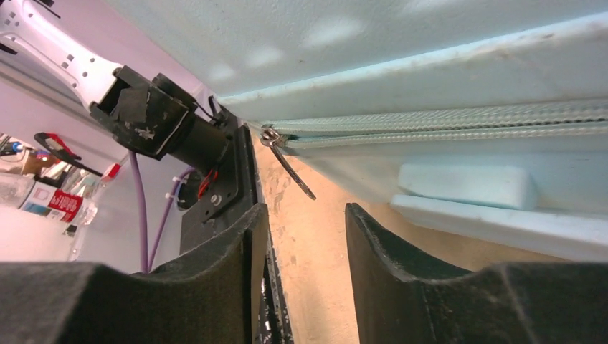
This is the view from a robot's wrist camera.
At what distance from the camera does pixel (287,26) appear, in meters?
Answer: Roughly 0.082m.
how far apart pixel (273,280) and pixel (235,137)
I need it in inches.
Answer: About 8.7in.
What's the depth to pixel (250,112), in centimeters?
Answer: Close to 13.6cm.
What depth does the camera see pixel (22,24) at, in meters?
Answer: About 0.355m.
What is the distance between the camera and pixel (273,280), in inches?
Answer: It's roughly 10.9in from the lens.
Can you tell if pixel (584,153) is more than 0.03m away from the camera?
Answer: yes
